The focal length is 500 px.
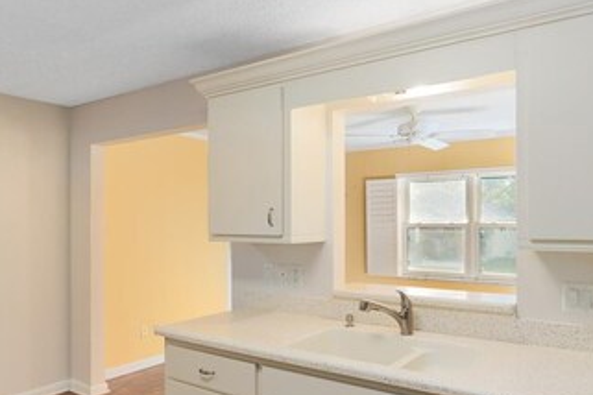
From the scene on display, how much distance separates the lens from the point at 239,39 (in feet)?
8.96

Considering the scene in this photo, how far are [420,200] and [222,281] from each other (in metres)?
2.62

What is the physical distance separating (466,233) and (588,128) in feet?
14.0

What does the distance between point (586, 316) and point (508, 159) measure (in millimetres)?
3966

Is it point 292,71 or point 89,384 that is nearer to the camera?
point 292,71

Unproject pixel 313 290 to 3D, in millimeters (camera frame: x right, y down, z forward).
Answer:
(99, 524, 2762)

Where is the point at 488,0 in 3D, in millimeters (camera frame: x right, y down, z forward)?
(820, -828, 2133)

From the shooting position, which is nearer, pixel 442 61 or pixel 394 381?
pixel 394 381

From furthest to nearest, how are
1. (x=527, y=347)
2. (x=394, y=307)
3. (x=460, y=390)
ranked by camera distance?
(x=394, y=307)
(x=527, y=347)
(x=460, y=390)

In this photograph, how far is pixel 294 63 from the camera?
8.03ft

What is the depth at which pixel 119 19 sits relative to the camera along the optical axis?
8.15 ft

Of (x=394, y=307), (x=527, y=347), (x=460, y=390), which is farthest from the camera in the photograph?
(x=394, y=307)

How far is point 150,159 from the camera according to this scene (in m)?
4.91

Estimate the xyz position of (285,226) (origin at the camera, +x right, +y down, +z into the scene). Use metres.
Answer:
(-0.05, 0.15, 2.51)

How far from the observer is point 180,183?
206 inches

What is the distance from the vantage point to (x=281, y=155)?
252cm

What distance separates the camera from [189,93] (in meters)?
3.46

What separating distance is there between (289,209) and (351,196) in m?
4.37

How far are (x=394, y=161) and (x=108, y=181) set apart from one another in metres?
3.52

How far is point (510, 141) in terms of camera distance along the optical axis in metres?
5.53

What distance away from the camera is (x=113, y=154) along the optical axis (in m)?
4.51

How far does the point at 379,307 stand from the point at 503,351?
580 millimetres

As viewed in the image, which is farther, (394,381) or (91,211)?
(91,211)
